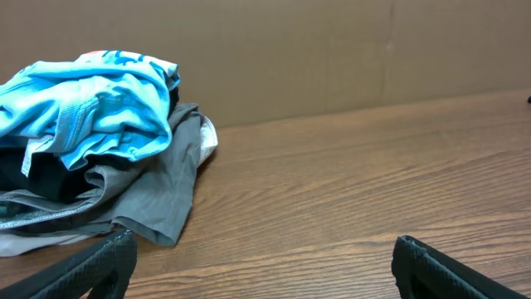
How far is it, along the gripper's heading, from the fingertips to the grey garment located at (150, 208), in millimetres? ~178 millimetres
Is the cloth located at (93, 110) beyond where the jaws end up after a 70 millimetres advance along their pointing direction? yes
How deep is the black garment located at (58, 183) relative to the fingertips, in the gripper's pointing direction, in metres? ~0.162 metres
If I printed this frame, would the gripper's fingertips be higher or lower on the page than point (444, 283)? higher
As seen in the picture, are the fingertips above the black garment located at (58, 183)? no
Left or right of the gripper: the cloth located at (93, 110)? left
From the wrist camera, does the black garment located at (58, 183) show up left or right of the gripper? left
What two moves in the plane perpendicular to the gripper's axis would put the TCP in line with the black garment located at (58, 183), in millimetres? left 215 millimetres / down 81 millimetres
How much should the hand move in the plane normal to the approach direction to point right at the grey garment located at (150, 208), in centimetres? left 13.3 centimetres / down 12.4 centimetres
